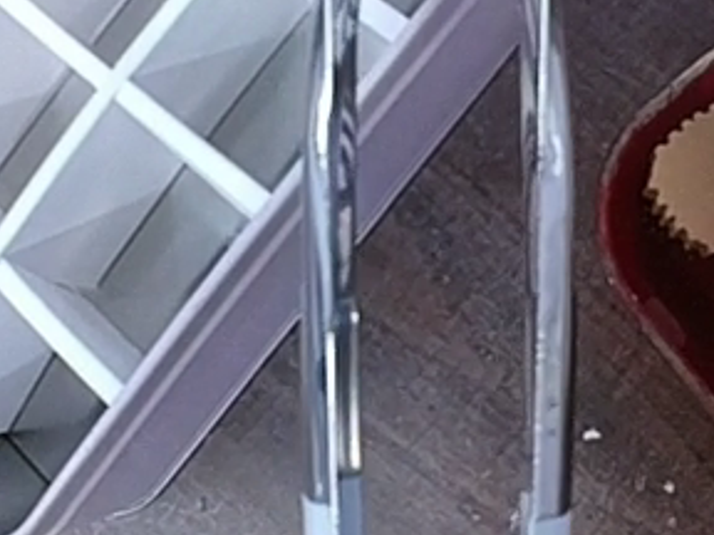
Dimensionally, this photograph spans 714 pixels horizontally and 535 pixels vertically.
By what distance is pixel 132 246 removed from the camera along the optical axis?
0.653 ft

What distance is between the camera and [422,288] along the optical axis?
189 mm

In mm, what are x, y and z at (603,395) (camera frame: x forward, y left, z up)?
(178, -54, -29)

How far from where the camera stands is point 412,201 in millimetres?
192

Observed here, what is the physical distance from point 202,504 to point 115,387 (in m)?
0.059

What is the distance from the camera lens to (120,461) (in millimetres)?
158

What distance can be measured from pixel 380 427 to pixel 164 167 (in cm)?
7.6

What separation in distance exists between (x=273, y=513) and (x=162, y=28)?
112 millimetres

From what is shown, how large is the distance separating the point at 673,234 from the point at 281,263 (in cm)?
8.3

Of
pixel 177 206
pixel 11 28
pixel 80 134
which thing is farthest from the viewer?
pixel 177 206

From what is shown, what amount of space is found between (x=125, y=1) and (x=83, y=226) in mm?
67

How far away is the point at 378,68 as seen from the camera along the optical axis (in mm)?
136

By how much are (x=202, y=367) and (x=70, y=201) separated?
4.4cm

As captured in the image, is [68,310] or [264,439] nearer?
[68,310]

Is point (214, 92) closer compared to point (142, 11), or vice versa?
point (214, 92)

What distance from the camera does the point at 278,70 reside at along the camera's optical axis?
196 mm

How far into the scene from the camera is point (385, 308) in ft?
0.625

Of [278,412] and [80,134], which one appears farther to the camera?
[278,412]

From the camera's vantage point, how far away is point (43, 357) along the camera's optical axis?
0.640ft

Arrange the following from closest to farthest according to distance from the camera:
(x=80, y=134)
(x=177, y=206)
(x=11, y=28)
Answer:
1. (x=80, y=134)
2. (x=11, y=28)
3. (x=177, y=206)

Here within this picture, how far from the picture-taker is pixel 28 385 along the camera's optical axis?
0.196 metres

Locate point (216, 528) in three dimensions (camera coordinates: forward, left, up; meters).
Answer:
(0.195, 0.034, -0.063)

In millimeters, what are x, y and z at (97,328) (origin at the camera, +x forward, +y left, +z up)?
(176, 56, -14)
